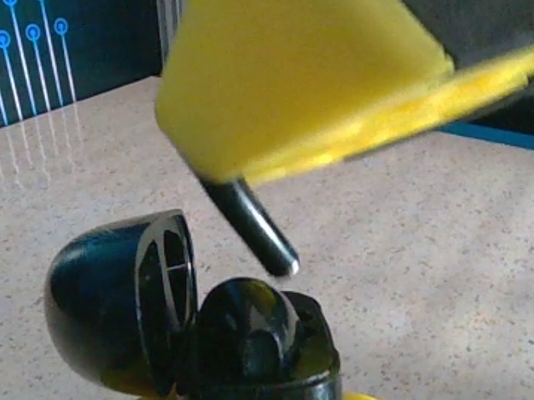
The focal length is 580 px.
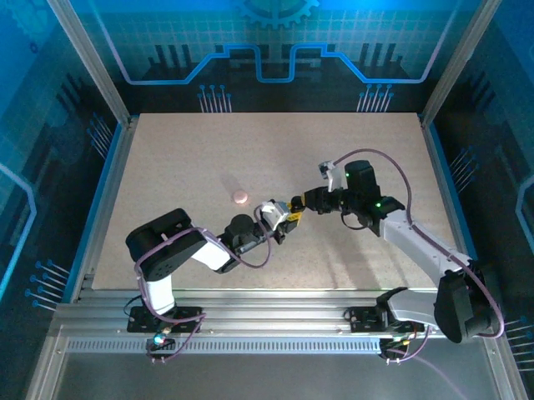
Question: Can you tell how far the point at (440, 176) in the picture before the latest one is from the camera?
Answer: 485 millimetres

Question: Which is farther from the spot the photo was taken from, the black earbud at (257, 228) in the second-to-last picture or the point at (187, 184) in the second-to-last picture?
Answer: the point at (187, 184) in the second-to-last picture

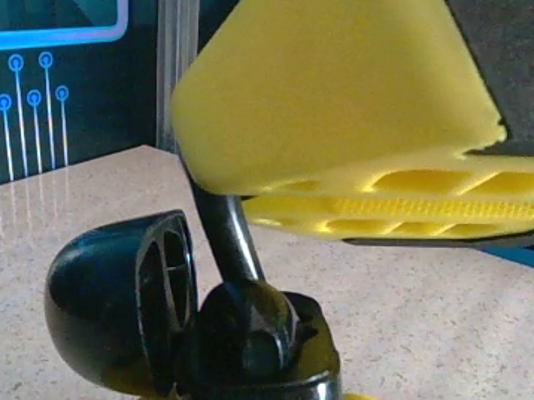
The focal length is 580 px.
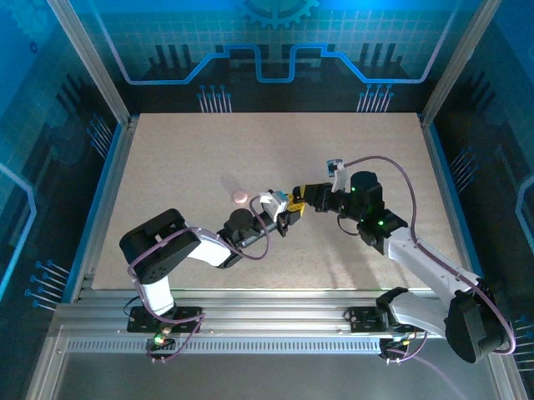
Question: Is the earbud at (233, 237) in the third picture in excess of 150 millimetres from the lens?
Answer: no

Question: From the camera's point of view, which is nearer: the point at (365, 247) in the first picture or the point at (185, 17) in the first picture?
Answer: the point at (185, 17) in the first picture

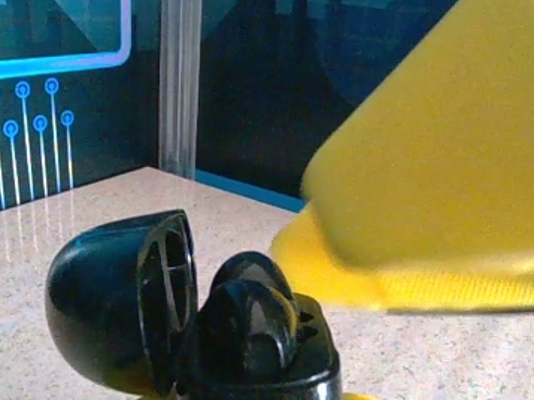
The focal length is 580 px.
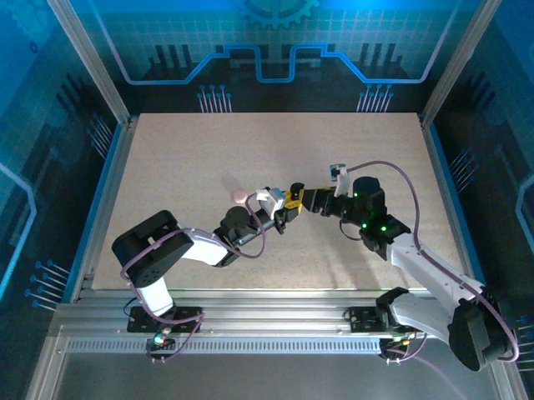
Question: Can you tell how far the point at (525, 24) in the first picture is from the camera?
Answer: 64 millimetres

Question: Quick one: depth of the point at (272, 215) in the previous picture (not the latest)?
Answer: 670 millimetres

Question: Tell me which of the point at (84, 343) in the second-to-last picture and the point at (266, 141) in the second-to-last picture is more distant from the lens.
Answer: the point at (266, 141) in the second-to-last picture

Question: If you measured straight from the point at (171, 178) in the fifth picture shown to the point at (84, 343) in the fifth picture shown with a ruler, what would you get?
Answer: 704 millimetres

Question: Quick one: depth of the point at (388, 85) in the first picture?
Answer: 66 millimetres

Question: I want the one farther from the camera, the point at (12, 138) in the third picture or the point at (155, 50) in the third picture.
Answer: the point at (155, 50) in the third picture

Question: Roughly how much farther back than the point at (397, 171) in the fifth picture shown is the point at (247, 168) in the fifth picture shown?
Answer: 716 millimetres

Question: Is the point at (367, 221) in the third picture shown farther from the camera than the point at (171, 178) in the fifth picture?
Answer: no

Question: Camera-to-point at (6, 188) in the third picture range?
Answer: 606 millimetres

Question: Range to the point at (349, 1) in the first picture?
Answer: 64 millimetres

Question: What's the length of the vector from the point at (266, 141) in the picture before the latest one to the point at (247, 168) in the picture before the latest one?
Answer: 51 millimetres

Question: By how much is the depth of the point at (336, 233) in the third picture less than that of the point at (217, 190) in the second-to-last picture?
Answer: 631 millimetres

